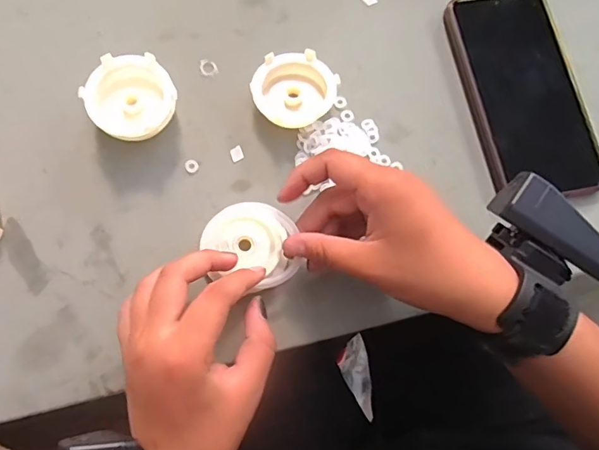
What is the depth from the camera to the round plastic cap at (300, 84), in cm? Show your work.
Edge pixels: (249, 89), (337, 89)
Real size across the view ≈ 6.4 cm
Apparent size = 337 − 249 = 88 px
Focal length ≈ 460 px
Depth = focal length × real size / apparent size = 460 × 6.4 / 88 = 33.5 cm
